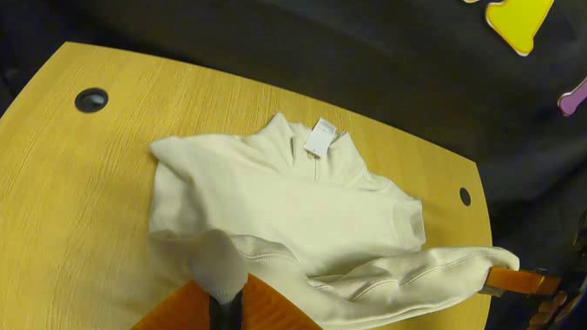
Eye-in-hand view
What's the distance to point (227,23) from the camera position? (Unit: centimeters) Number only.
39.5
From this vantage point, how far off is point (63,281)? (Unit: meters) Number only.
0.191
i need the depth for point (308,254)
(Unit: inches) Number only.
12.5
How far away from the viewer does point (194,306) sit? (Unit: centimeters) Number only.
9.2
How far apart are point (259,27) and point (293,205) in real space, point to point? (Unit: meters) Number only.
0.322
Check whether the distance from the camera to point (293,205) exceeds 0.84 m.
No.
